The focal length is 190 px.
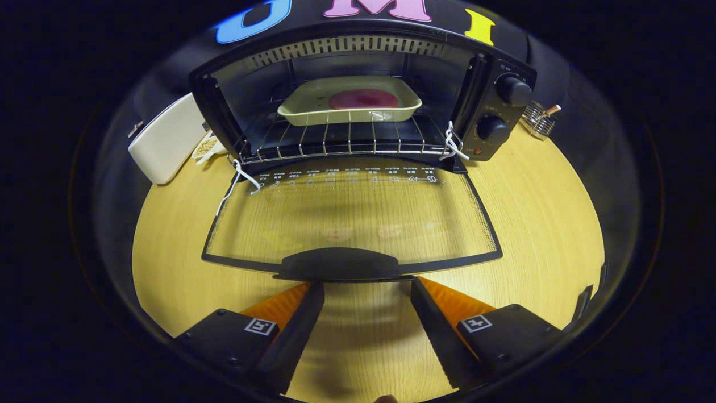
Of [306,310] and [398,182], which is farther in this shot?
[398,182]

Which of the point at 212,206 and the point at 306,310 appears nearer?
the point at 306,310

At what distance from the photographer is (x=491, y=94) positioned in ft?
0.358

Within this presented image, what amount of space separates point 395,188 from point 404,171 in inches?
1.21

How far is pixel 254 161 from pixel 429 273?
8.96 inches

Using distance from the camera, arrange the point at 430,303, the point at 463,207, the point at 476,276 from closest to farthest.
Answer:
1. the point at 430,303
2. the point at 476,276
3. the point at 463,207

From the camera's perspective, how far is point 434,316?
81 millimetres

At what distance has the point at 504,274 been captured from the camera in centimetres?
13.7

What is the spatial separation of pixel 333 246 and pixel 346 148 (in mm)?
110

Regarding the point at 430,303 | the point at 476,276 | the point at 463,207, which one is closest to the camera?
the point at 430,303

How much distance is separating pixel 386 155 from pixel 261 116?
0.603ft

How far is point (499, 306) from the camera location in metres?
0.118

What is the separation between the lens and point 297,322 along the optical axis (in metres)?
0.079

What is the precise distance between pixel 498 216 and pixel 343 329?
219 mm

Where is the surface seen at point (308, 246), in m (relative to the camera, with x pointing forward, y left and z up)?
(0.166, 0.046, -0.049)

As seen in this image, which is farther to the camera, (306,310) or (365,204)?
(365,204)

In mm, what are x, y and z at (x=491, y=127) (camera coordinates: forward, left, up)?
(138, -133, 89)

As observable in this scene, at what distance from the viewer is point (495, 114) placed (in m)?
0.130

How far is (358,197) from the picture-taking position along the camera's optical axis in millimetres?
194

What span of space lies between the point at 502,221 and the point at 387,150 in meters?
0.167

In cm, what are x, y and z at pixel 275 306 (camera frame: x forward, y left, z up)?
(9.4, 5.5, -7.7)

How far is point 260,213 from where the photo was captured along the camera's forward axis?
0.616 ft

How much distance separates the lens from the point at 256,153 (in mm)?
187
